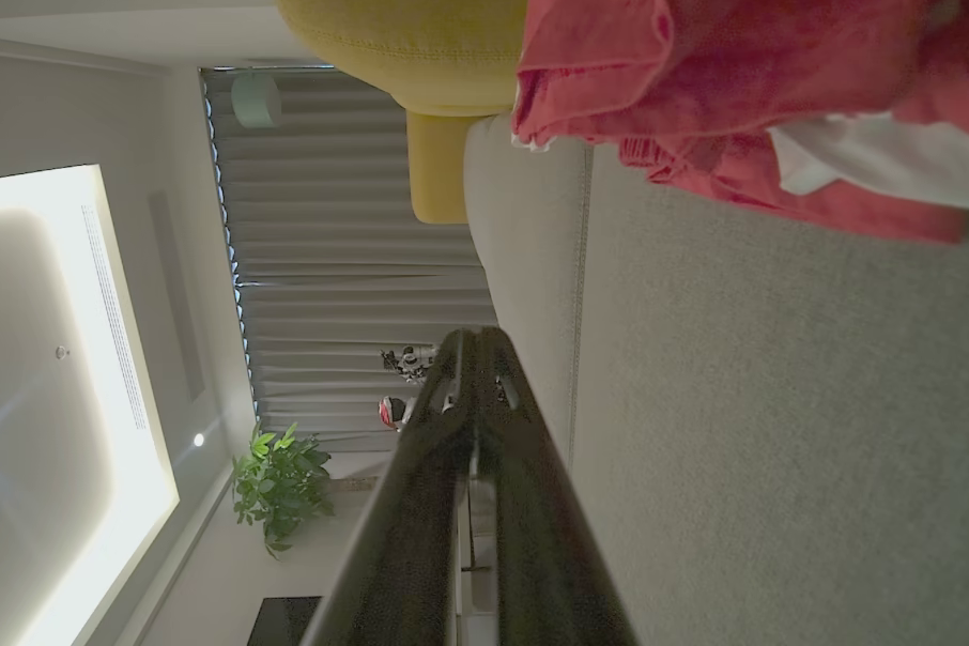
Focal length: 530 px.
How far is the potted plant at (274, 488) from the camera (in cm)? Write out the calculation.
Real size ≈ 70.8 cm
Edges: (241, 522), (319, 444)
Apparent size = √((319 − 241)² + (522 − 444)²) = 110 px
Depth = focal length × real size ÷ apparent size = 530 × 70.8 ÷ 110 = 341.1 cm
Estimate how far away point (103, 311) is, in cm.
299.7
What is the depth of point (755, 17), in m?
0.109
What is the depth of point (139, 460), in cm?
323.4
